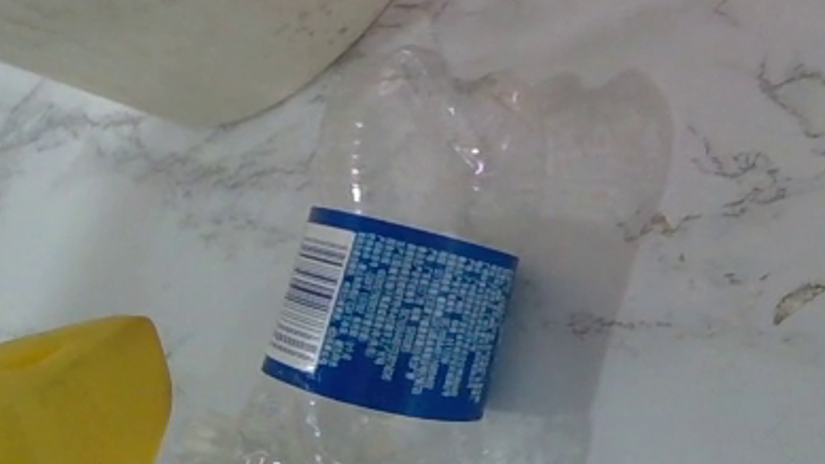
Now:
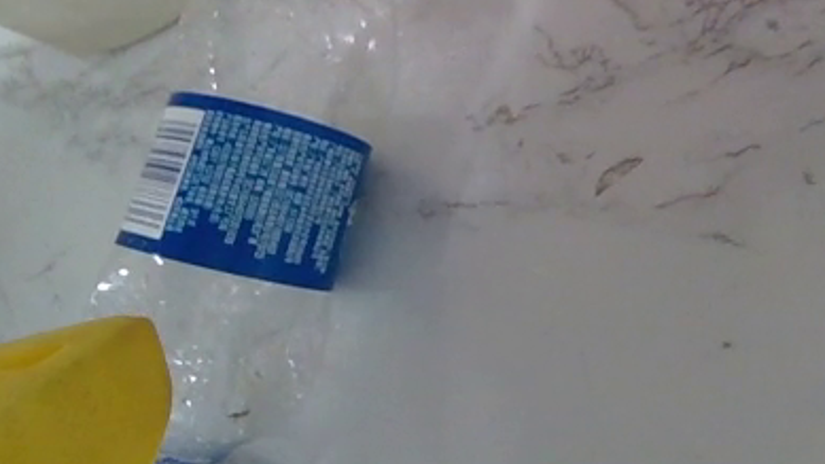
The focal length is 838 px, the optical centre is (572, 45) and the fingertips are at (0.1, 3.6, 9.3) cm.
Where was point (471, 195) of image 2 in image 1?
[628, 314]
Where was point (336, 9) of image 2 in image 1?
[483, 114]
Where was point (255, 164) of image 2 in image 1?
[410, 292]
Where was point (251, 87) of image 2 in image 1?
[398, 203]
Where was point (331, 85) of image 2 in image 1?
[483, 200]
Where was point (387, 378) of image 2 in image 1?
out of view
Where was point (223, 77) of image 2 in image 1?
[370, 193]
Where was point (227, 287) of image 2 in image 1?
[384, 425]
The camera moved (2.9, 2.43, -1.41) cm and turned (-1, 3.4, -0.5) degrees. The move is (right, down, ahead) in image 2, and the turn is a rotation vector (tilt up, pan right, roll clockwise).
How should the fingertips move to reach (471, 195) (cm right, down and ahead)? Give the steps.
Match in image 1: (628, 314)
Lens distortion: small
Without the rotation = (628, 314) rotated by (1, -3.4, 0.5) degrees = (576, 298)
Disparity in x = 576 - 471 = 105 px
Pixels from centre = 576 - 572 = 4 px
Depth = (focal length * move right - pixels from centre * move ahead) / disparity = (838 * 2.9 - 4 * (-1.41)) / 105 = (2430.2 - (-5.64)) / 105 = 2435.84 / 105 = 23.2 cm
Right of the camera = (x - centre x) * depth / focal length = (471 - 572) * 23.2 / 838 = -2.8 cm
Down from the camera = (y - centre y) * depth / focal length = (195 - 45) * 23.2 / 838 = 4.2 cm
Offset = (right, down, depth) - fingertips = (-2.8, 4.2, 23.2) - (0.1, 3.6, 9.3) = (-2.9, 0.6, 13.9) cm
Would the fingertips close on that exact spot? no
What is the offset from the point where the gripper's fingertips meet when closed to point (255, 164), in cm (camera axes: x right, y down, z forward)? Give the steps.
Match in image 1: (410, 292)
Lens distortion: small
Without the rotation = (410, 292) rotated by (1, -3.4, 0.5) degrees = (357, 278)
Disparity in y = 278 - 164 = 114 px
Pixels from centre = 278 - 45 = 233 px
Depth = (focal length * move down - pixels from centre * move ahead) / disparity = (838 * 2.43 - 233 * (-1.41)) / 114 = (2036.34 - (-328.53)) / 114 = 2364.87 / 114 = 20.7 cm
Right of the camera = (x - centre x) * depth / focal length = (255 - 572) * 20.7 / 838 = -7.8 cm
Down from the camera = (y - centre y) * depth / focal length = (164 - 45) * 20.7 / 838 = 2.9 cm
Offset = (right, down, depth) - fingertips = (-7.8, 2.9, 20.7) - (0.1, 3.6, 9.3) = (-7.9, -0.7, 11.4) cm
Would the fingertips close on that exact spot? no
